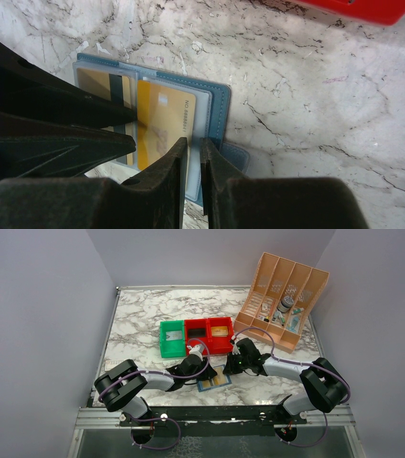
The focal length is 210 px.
Between the gold card seen at 163,124 and point 251,138, the greater distance from the camera belongs to the gold card seen at 163,124.
The camera sees the striped card seen at 97,81 at a depth of 0.18 m.
Point 184,117 appears at a camera distance of 0.15 m.
The straight-line distance between the striped card seen at 97,81 and the gold card seen at 163,124 is 0.07 m.
Point 197,216 appears at a camera distance of 0.19 m.
The z-distance from the camera to point 364,72 is 0.10 m.
From the lens, point 249,20 is about 0.12 m away.
The straight-line distance between point 251,138 and point 111,124 is 0.12 m.
